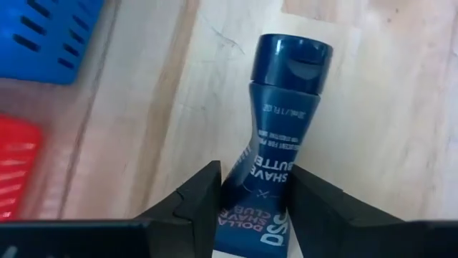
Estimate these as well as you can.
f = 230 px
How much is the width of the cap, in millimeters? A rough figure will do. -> ~18mm
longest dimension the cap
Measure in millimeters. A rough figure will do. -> ~26mm
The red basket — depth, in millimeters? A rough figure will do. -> ~108mm
